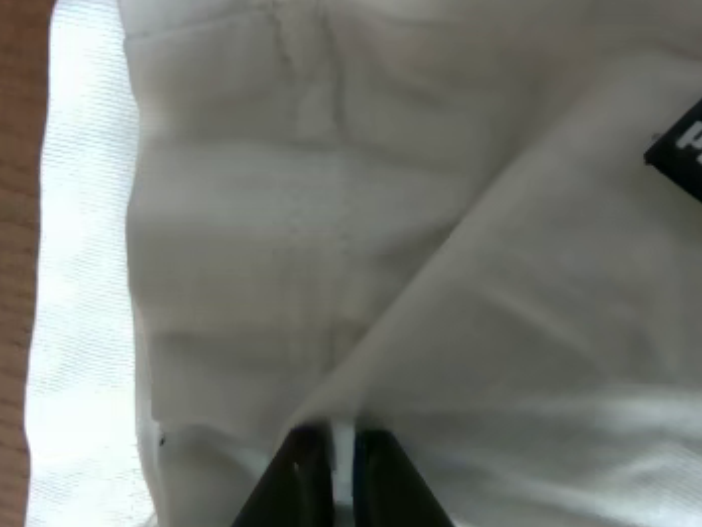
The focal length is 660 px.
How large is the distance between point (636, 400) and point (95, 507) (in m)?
0.084

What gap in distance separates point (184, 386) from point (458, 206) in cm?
4.8

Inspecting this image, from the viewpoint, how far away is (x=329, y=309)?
0.091m

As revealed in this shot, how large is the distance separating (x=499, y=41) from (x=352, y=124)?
21mm

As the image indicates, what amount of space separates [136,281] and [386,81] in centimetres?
4.5

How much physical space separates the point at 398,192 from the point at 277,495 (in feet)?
0.131

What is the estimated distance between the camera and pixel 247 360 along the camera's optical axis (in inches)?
3.73

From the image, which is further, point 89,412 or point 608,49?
point 89,412

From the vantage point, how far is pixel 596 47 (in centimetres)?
7.9

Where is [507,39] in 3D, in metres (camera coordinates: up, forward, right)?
(0.028, 0.079, 0.019)

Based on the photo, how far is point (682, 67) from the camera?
7.9 cm

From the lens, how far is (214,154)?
3.42 inches

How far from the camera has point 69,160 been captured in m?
0.089

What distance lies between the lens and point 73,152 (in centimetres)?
8.8

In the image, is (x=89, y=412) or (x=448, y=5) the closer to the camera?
(x=448, y=5)

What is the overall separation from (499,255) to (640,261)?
0.018 m

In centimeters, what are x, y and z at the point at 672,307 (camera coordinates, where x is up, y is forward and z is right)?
(-0.6, 8.6, 4.2)

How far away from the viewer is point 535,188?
0.084m

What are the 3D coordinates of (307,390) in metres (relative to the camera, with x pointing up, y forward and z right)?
(-0.018, 0.095, -0.006)

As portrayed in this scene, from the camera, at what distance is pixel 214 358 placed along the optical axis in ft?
0.313
